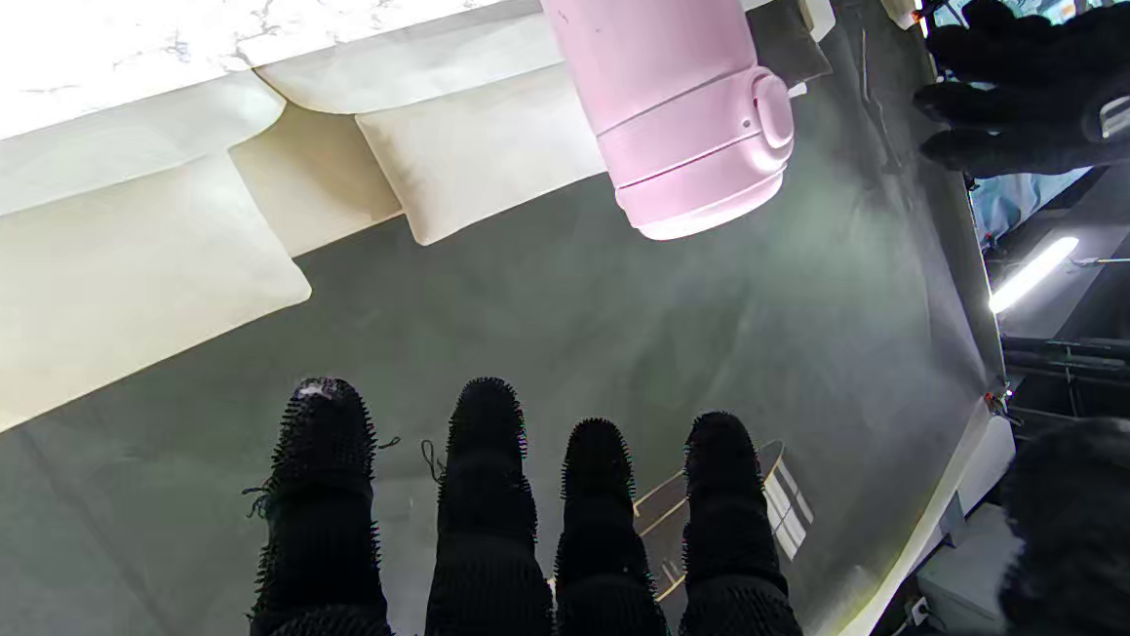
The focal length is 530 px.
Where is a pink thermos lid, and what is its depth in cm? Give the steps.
Position in the image: (687, 107)
Edge pixels: (584, 109), (752, 44)
Size in pixels = sqrt((752 - 584)^2 + (109 - 44)^2) = 180 px
Actual size: about 6.3 cm
Depth = focal length * actual size / size in pixels = 530 * 6.3 / 180 = 18.6 cm
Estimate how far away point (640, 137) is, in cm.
18.7
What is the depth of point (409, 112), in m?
0.581
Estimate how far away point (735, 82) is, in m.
0.176
